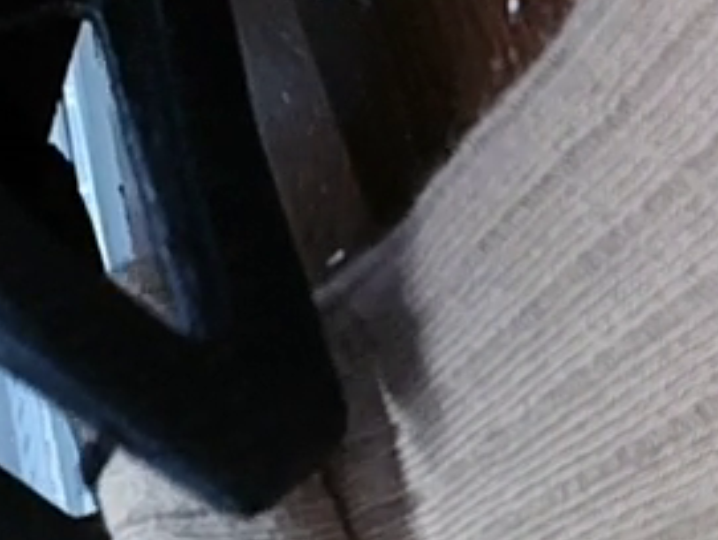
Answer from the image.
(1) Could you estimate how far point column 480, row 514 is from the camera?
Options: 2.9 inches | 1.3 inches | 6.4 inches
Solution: 2.9 inches
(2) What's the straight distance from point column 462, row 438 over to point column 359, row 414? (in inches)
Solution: 0.7 inches
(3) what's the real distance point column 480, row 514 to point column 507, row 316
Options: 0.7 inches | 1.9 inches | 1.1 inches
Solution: 0.7 inches
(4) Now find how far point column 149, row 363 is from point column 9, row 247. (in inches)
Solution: 0.6 inches
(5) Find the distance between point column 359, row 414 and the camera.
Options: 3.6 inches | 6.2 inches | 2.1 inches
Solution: 3.6 inches
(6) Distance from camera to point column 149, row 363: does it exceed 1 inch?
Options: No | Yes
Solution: Yes
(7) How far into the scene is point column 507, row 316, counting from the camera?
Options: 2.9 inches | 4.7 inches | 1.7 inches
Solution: 2.9 inches
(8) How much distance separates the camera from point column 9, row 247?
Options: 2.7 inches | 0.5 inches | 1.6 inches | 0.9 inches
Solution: 2.7 inches
